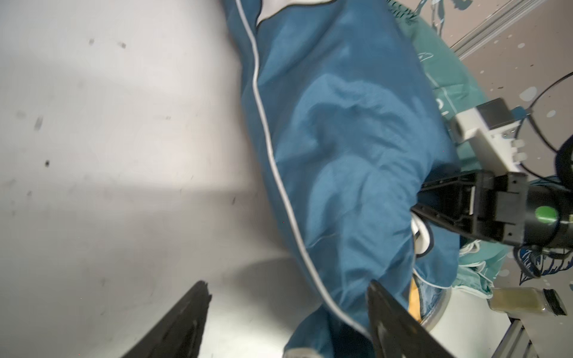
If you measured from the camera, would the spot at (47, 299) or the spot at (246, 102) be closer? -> The spot at (47, 299)
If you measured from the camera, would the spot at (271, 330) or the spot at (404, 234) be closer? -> The spot at (404, 234)
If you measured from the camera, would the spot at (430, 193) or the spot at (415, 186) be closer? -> The spot at (415, 186)
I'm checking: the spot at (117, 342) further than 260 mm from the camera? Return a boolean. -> False
